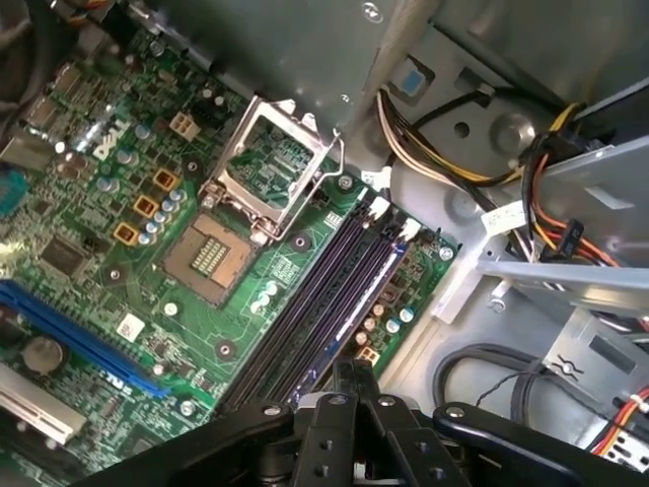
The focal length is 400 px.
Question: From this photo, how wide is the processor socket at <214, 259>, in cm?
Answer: The processor socket at <214, 259> is approximately 4.0cm in width.

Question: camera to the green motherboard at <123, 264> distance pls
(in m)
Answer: The camera sees the green motherboard at <123, 264> at a depth of 0.224m.

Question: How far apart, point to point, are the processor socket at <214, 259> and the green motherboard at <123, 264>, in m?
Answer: The distance from the processor socket at <214, 259> to the green motherboard at <123, 264> is 0.051m.

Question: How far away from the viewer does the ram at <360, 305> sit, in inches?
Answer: Measured from the camera, the ram at <360, 305> is 8.5in away.

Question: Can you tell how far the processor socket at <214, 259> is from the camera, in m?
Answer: The camera is separated from the processor socket at <214, 259> by 0.226m.

